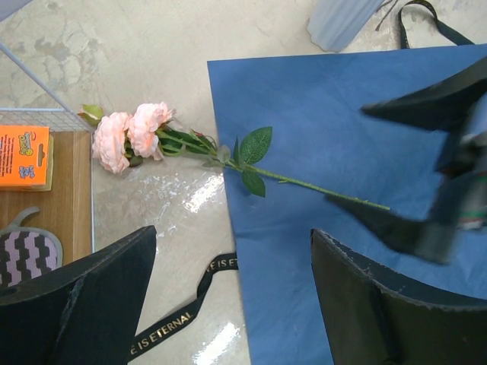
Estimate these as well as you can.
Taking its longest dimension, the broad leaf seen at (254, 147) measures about 4.9 centimeters.
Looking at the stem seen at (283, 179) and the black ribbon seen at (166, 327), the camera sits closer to the black ribbon.
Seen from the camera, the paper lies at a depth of 47.6 centimeters.
